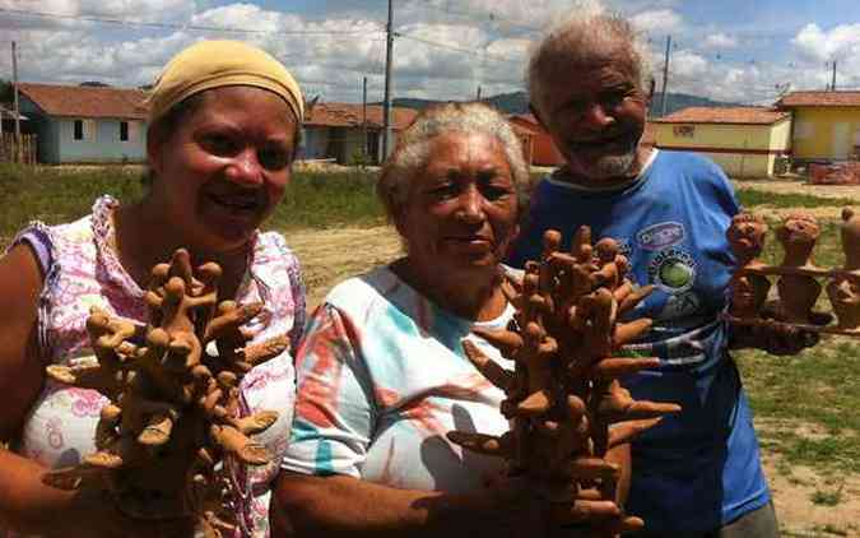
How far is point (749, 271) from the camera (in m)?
2.67
